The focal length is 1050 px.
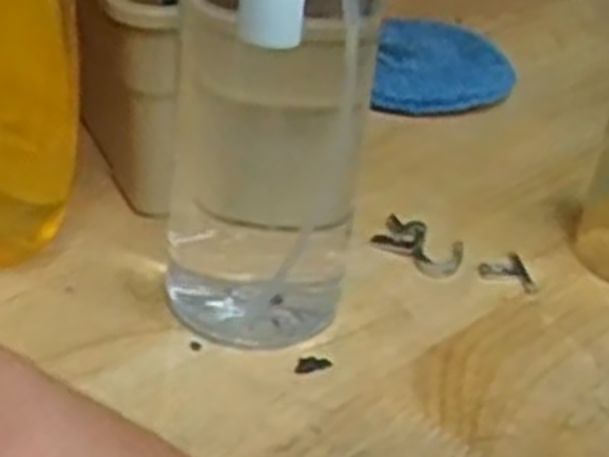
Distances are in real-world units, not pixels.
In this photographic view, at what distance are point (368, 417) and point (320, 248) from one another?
6.3 cm

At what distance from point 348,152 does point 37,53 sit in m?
0.122

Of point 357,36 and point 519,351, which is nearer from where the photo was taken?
point 357,36

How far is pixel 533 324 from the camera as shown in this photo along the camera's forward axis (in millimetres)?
412

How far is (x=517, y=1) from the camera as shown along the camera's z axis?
27.96 inches

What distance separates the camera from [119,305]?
0.396m

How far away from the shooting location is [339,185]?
36.8cm

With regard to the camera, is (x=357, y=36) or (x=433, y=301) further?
(x=433, y=301)

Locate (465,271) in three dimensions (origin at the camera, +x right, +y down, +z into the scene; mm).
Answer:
(66, 17, 434)

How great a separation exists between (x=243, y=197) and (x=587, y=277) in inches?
6.27

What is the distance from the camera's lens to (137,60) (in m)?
0.401

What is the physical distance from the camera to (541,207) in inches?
19.31

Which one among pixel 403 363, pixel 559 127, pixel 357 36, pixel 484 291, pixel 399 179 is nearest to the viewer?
pixel 357 36

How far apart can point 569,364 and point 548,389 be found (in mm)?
19

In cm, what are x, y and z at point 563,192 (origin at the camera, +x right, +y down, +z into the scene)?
(12.2, -1.7, 49.8)

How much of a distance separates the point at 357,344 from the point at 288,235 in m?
0.049

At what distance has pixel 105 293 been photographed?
0.402 metres

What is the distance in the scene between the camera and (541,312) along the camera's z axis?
16.45 inches

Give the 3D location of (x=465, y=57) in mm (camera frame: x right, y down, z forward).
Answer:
(92, -97, 599)

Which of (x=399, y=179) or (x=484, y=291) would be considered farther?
(x=399, y=179)

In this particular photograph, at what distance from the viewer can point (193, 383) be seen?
363mm

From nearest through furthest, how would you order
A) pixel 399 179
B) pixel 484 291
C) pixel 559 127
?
pixel 484 291, pixel 399 179, pixel 559 127

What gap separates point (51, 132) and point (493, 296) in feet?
0.605
